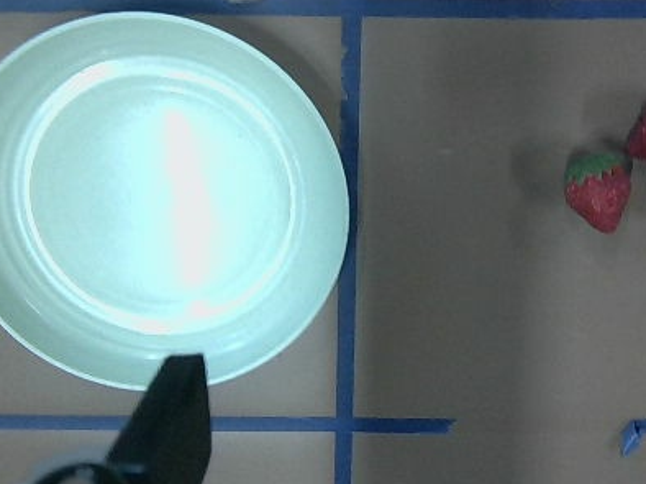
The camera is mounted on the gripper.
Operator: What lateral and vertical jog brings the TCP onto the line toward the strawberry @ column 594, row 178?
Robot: 0.088 meters to the right; 0.000 meters up
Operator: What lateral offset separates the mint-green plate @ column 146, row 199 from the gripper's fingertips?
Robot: 0.138 meters to the left
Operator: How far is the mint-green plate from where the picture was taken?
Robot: 0.397 meters
